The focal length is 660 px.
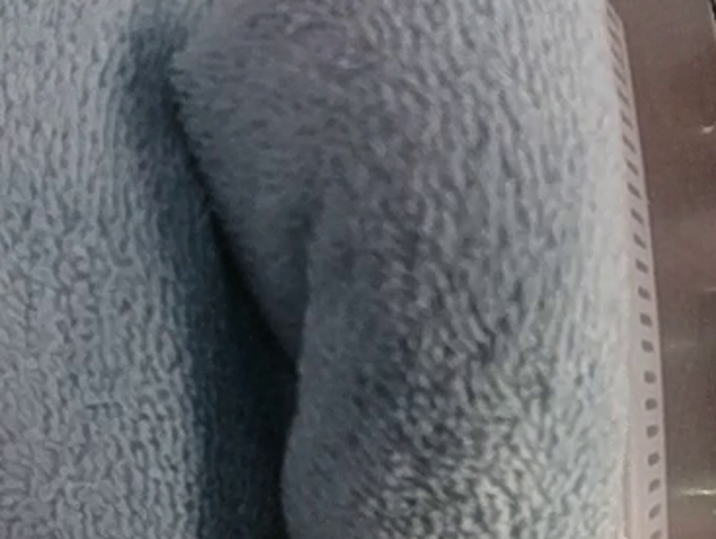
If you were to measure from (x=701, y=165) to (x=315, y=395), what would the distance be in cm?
40.7

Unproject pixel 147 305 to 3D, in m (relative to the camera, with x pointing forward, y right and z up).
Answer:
(0.071, -0.024, -0.004)

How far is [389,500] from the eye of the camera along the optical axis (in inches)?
2.35

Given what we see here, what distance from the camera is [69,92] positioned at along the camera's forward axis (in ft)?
0.217

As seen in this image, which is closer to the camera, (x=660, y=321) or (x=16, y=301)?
(x=16, y=301)

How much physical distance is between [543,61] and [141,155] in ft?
0.146

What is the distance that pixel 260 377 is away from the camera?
7.9 cm

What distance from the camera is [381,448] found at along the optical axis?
60 mm

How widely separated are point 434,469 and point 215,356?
3.1cm

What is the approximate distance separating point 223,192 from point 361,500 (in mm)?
36

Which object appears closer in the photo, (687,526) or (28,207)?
(28,207)

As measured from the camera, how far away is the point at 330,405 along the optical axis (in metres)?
0.063

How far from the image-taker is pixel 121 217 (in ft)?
0.230

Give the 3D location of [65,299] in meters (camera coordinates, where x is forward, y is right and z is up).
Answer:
(0.066, -0.031, -0.003)

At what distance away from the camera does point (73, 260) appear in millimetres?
66

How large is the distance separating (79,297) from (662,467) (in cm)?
24.6

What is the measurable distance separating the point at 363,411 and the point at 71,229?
3.6 centimetres

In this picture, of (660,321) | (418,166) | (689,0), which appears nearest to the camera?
(418,166)

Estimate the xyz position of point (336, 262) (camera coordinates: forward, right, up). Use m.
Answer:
(0.061, -0.002, 0.001)

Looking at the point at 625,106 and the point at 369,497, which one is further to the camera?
the point at 625,106

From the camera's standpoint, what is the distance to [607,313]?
59mm

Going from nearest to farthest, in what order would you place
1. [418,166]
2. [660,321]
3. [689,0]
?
1. [418,166]
2. [660,321]
3. [689,0]

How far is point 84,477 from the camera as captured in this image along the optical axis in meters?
0.066
